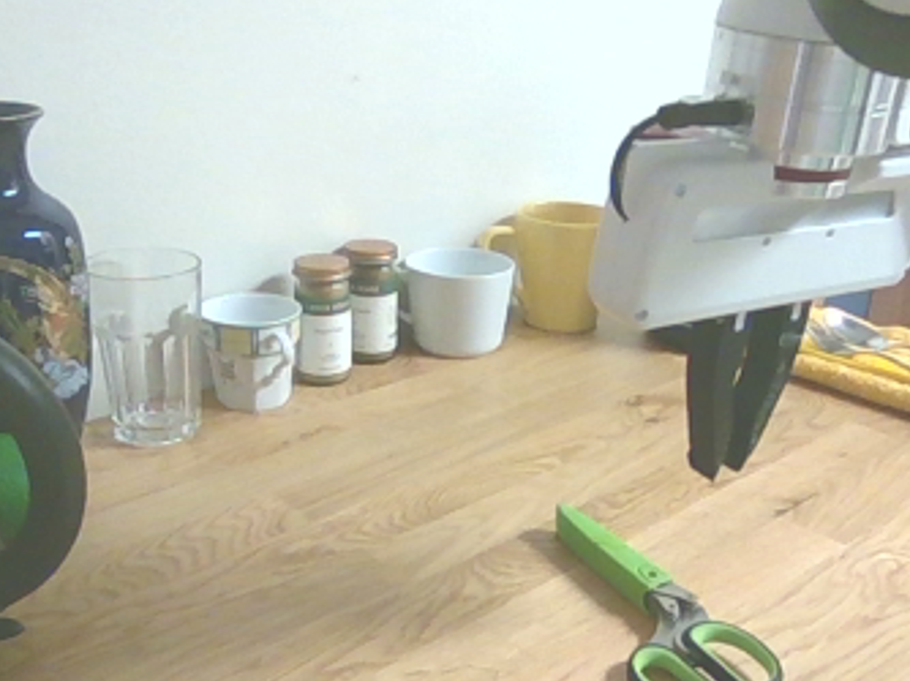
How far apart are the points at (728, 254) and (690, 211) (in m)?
0.036
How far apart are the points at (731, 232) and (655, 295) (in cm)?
4.8
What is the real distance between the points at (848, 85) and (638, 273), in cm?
11.7
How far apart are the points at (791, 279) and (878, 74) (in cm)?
10.3
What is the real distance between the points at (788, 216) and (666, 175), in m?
0.085
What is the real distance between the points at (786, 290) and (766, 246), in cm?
3.1
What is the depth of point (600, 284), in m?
0.483
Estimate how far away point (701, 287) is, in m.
0.486
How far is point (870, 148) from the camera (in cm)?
47.0
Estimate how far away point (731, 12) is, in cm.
46.6
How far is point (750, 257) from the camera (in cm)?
49.5
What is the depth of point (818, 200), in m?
0.508
